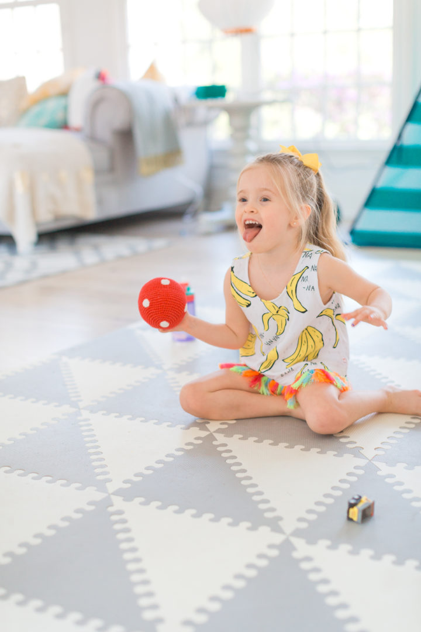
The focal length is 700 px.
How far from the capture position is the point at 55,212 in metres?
3.33

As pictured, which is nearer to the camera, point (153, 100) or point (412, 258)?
point (412, 258)

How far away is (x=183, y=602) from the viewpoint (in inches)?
31.6

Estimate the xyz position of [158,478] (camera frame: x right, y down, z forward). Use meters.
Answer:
(-0.08, 0.26, 1.11)

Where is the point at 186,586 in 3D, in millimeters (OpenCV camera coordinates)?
(-28, 321, 833)

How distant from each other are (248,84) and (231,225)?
988mm

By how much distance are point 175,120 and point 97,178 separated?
0.68 meters

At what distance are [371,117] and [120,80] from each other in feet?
5.60

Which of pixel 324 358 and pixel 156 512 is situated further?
pixel 324 358

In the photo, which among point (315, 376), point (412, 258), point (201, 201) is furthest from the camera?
point (201, 201)

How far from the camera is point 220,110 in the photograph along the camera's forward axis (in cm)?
420

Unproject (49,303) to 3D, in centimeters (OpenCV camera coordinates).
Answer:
(-55, -4, 239)

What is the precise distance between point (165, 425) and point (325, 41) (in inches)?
130

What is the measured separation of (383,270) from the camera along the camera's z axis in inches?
104

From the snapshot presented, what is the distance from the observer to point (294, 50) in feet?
13.5

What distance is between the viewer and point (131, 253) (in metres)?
3.23

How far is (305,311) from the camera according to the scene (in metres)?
1.30

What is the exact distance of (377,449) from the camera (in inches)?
46.9

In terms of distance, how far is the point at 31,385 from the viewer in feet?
5.16

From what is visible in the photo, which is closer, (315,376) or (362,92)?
(315,376)

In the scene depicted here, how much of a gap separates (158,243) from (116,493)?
248 cm

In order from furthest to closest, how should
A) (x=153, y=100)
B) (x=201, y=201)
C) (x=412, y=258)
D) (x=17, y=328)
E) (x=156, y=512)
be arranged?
(x=201, y=201)
(x=153, y=100)
(x=412, y=258)
(x=17, y=328)
(x=156, y=512)

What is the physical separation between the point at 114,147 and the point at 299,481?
2.93 m
